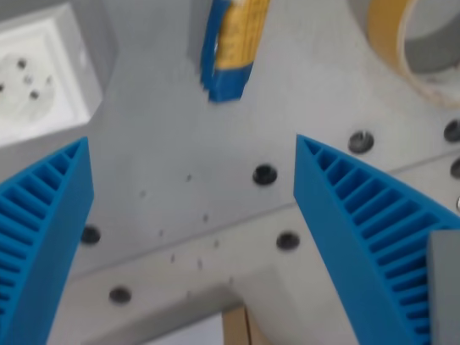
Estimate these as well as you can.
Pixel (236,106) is 0.000 m above the tabletop.
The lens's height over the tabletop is 0.332 m.
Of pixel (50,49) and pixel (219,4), pixel (219,4) is lower.
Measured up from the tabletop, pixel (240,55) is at 0.031 m.
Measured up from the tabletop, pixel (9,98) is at 0.036 m.
